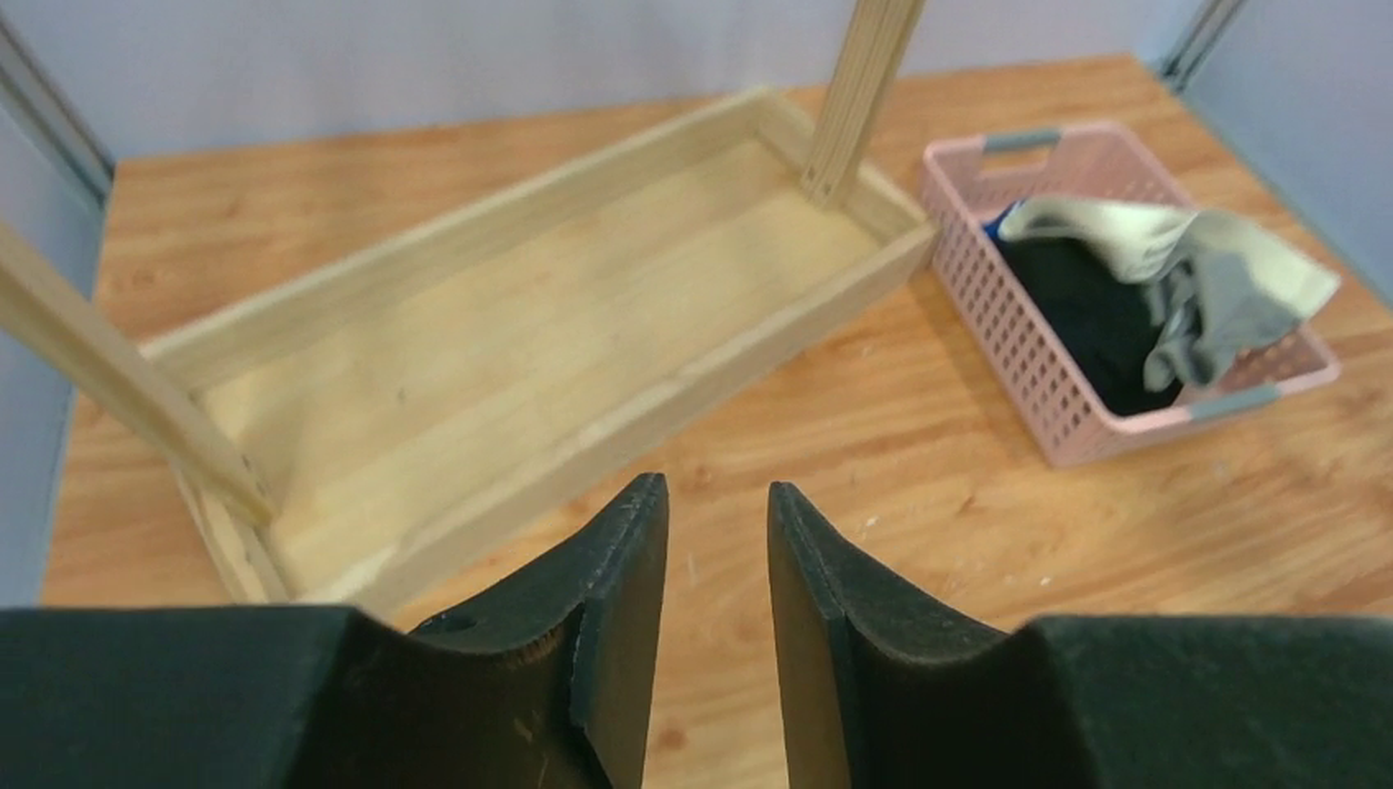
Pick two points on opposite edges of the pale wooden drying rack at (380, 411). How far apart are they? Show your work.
True span ≈ 54.6 cm
Edge pixels: (136, 432), (928, 226)
Span in pixels = √((928 - 136)² + (432 - 226)²) = 818 px
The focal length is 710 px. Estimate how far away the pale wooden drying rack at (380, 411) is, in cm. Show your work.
Depth = focal length · true span / span in pixels = 710 · 54.6 / 818 = 47.4 cm
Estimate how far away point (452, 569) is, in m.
0.450
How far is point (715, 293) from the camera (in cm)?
59.5
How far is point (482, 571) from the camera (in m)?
0.457
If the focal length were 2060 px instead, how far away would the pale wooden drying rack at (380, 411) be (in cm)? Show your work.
Depth = focal length · true span / span in pixels = 2060 · 54.6 / 818 = 137.5 cm
